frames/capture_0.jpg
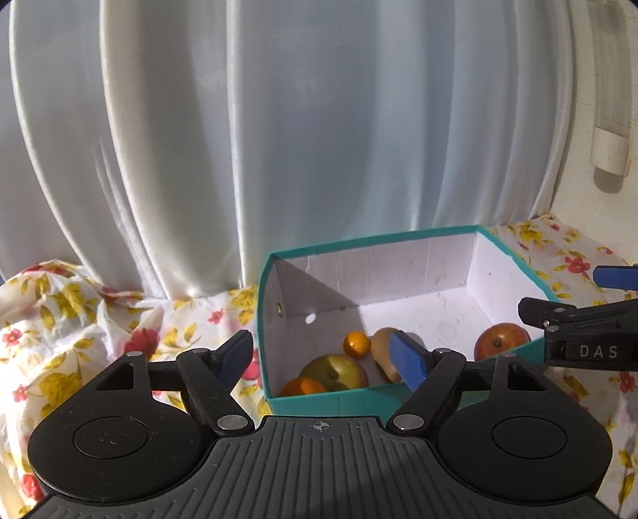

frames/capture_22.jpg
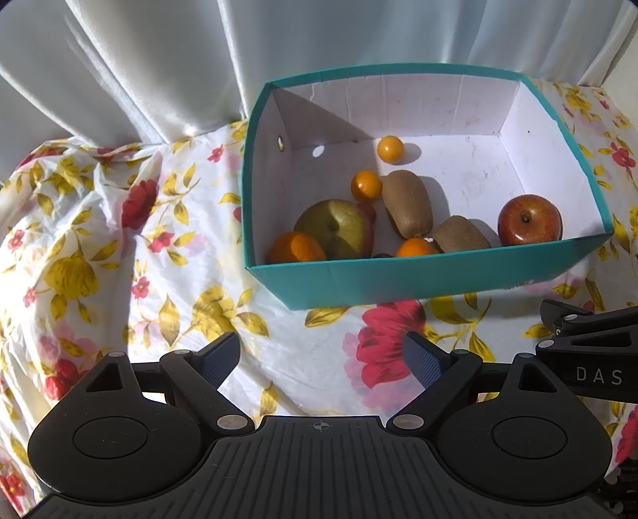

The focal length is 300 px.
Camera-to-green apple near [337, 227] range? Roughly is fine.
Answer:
I'd estimate 24 cm.
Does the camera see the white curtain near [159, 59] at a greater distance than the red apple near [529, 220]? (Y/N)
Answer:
Y
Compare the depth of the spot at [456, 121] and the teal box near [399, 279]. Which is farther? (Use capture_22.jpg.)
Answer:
The spot at [456, 121] is farther.
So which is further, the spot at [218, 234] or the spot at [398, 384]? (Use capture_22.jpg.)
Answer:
That's the spot at [218, 234].
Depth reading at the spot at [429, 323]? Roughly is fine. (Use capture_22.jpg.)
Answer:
25 cm from the camera.
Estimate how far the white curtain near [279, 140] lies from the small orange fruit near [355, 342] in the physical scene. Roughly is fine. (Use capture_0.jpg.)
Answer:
Somewhere around 27 cm.
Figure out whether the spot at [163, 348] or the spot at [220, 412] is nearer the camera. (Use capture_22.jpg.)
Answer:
The spot at [220, 412], I think.
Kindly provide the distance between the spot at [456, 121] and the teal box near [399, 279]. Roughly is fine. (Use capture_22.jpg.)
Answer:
They're about 24 cm apart.
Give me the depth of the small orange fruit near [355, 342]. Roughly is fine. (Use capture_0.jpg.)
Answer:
That's 33 cm.
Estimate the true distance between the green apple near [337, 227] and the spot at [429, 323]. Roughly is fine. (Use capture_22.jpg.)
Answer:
It's about 12 cm.
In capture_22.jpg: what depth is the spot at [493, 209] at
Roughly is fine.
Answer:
Approximately 28 cm.
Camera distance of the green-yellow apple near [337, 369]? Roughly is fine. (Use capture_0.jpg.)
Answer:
About 27 cm from the camera.
